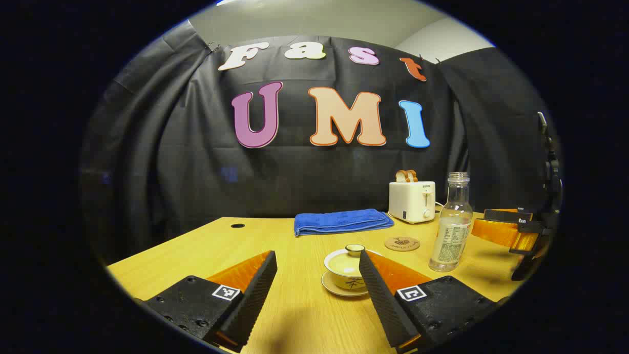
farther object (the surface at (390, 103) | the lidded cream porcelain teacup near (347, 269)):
the surface at (390, 103)
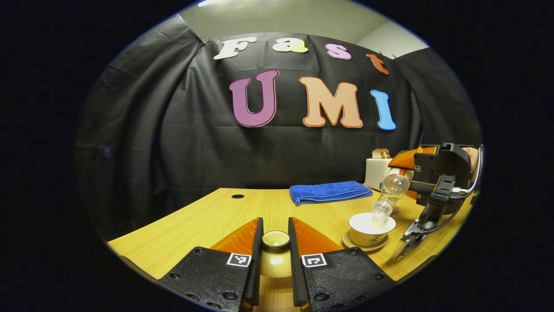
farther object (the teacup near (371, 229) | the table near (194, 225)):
the table
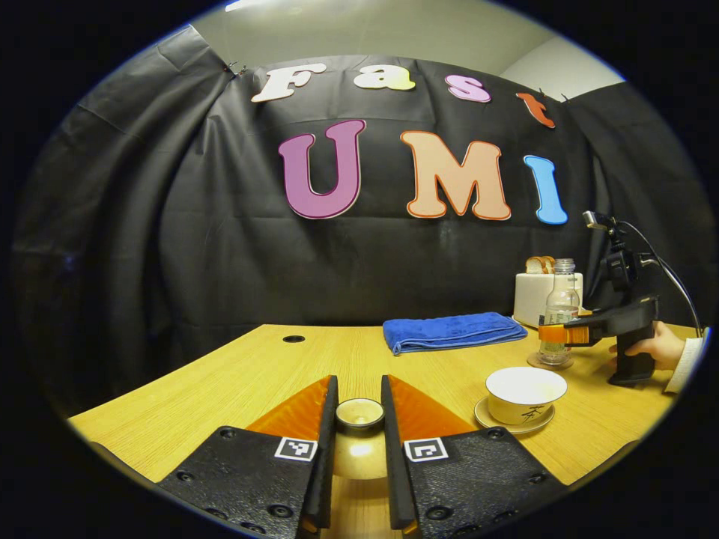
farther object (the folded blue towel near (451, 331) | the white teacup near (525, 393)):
the folded blue towel
